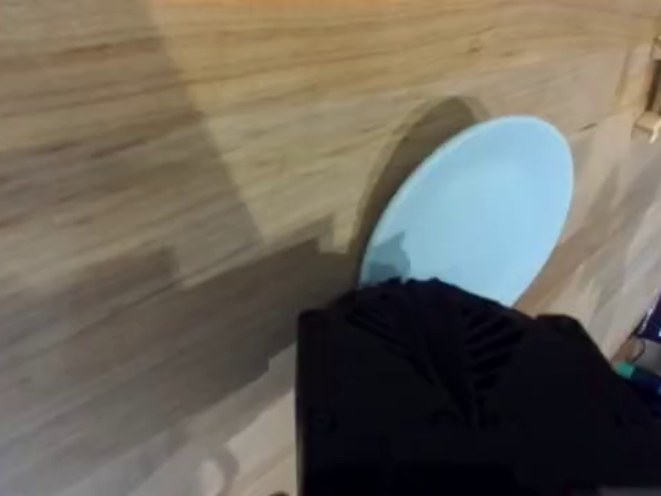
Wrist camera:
[INFO] extra depth of point 87,396 over point 4,113: 3.5 cm
[INFO] 3D distance between point 4,113 and point 97,254: 3.6 cm
[INFO] point 274,318 distance from viewpoint: 17.0 cm
[INFO] estimated depth of point 97,254: 11.2 cm
[INFO] closer one (point 230,343, point 149,19): point 149,19
[INFO] point 336,190 distance from lens: 17.1 cm
[INFO] direct distance point 149,19–point 230,343: 9.6 cm
